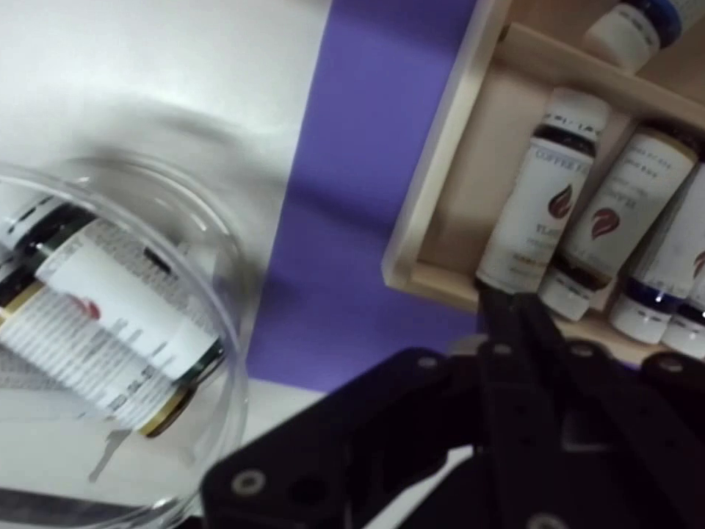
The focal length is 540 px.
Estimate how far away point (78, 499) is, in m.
0.206
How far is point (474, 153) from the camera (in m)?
0.203
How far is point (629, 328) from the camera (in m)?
0.216
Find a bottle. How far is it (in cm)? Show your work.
Location: (561, 153)
Opposite edges: (516, 180), (574, 204)
Apparent size = √((574 - 516)² + (204 - 180)²) = 63 px
True size ≈ 2.3 cm
Distance = focal length × true size / apparent size = 540 × 2.3 / 63 = 19.7 cm
